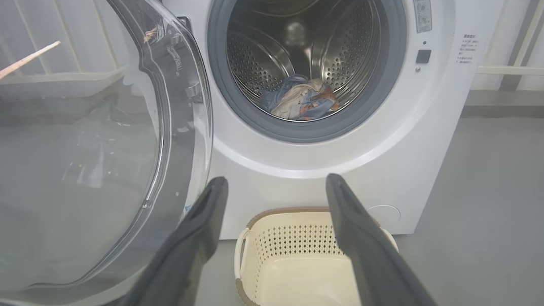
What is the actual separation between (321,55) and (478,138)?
35.70 inches

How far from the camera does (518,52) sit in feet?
3.874

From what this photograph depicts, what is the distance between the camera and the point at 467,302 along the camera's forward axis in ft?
1.603

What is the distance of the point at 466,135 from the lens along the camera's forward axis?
1092mm

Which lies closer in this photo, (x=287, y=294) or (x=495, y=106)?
(x=287, y=294)

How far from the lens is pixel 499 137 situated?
1066mm

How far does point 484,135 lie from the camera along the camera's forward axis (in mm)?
1092

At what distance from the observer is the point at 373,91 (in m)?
0.431

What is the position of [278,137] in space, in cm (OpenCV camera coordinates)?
(1.4, -3.0, 49.1)

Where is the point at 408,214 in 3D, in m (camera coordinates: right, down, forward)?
(0.324, 0.146, 0.576)

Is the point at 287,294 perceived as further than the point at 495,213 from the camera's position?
No

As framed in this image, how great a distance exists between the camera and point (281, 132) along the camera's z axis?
0.489 m

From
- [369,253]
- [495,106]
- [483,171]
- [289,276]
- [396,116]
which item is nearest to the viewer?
[369,253]

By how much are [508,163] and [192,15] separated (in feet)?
3.900

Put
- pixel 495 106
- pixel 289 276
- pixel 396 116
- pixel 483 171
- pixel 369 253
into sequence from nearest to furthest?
pixel 369 253
pixel 396 116
pixel 289 276
pixel 483 171
pixel 495 106

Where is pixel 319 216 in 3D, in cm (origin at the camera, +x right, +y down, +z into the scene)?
(10.8, 14.5, 56.4)

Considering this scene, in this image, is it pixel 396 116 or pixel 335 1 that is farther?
pixel 335 1

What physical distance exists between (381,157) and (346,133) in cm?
8.6

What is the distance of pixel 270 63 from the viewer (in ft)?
2.362

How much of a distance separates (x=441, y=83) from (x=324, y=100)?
24.8cm

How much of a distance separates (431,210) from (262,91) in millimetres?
598

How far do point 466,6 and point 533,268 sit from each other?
0.622 metres

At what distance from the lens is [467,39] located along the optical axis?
1.175 ft
